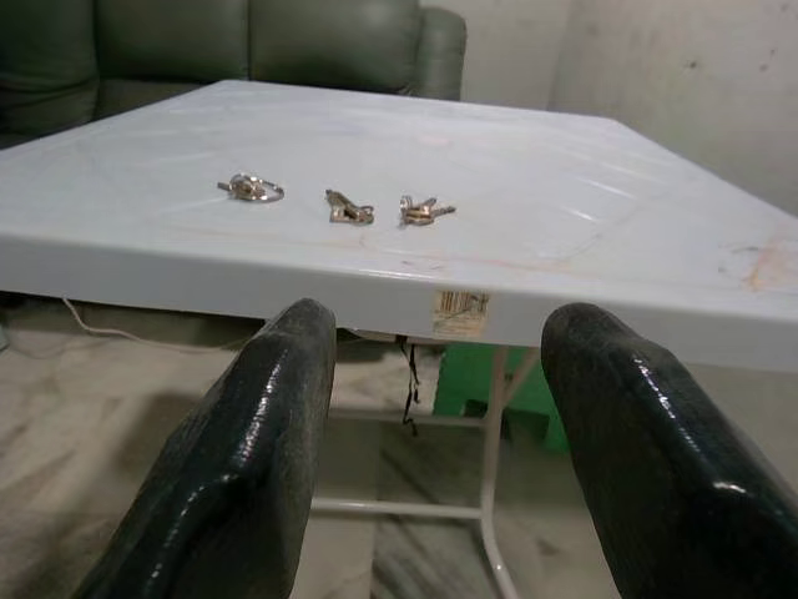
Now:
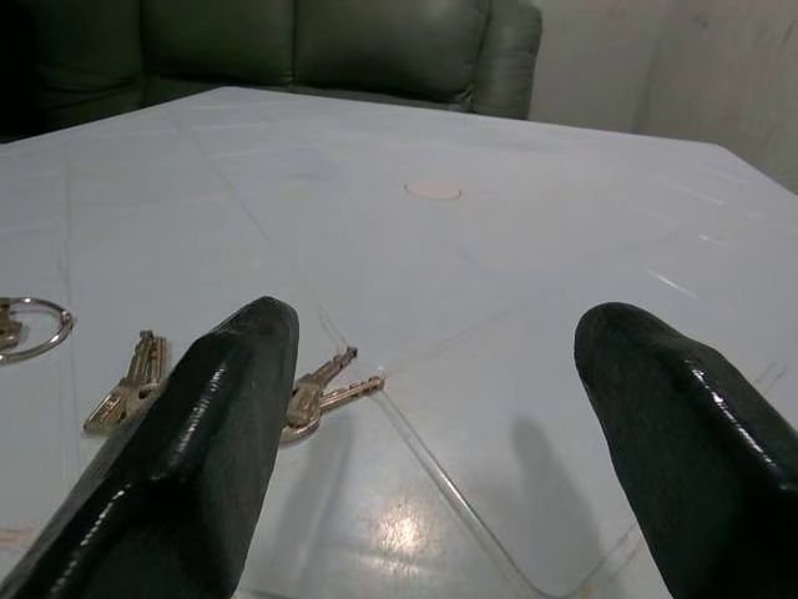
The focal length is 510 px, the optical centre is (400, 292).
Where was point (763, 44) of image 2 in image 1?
[637, 46]
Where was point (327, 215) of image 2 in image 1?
[373, 152]
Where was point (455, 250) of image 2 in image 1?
[462, 167]
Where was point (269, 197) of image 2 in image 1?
[329, 144]
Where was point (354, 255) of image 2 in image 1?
[404, 168]
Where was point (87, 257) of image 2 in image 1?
[251, 168]
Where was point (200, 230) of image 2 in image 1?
[302, 158]
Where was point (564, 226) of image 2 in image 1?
[521, 158]
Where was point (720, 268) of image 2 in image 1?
[617, 175]
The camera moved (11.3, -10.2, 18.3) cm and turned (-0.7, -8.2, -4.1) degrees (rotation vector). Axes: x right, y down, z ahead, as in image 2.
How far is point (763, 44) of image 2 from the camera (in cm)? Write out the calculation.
Same point in image 1: (637, 46)
Lens distortion: small
With the camera's turn undone = (637, 46) rotated by (0.7, 8.2, 4.1) degrees = (754, 39)
Disparity in x = 754 - 763 = -9 px, too small to triangulate
Depth by eye: about 91.1 cm
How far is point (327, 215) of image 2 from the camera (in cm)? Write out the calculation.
Same point in image 1: (373, 152)
Lens distortion: small
With the camera's turn undone = (373, 152) rotated by (0.7, 8.2, 4.1) degrees = (457, 146)
Disparity in x = 457 - 327 = 130 px
Pixels from centre = 457 - 400 = 57 px
Depth = (focal length * move right - pixels from centre * move ahead) / disparity = (510 * 11.3 - 57 * 18.3) / 130 = (5763 - 1043.1) / 130 = 4719.9 / 130 = 36.3 cm
